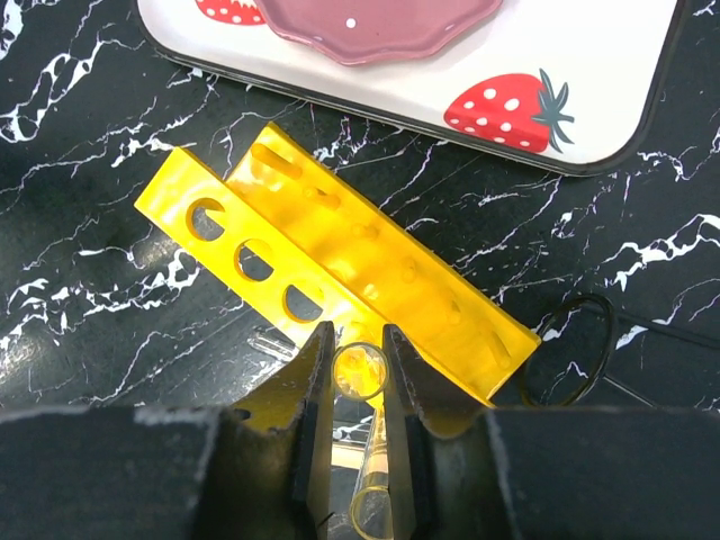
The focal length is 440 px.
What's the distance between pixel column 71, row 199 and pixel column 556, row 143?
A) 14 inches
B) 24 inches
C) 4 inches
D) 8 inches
A
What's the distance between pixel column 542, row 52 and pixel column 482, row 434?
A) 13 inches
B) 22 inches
A
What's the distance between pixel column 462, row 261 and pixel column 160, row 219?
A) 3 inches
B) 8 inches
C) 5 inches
B
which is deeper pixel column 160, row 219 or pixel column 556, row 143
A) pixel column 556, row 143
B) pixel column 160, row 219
A
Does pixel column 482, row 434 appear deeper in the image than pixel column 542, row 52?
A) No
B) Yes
A
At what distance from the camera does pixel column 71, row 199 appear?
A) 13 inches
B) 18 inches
A
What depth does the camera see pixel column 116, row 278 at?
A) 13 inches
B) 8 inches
A
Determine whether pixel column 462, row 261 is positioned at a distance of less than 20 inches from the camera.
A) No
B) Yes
B
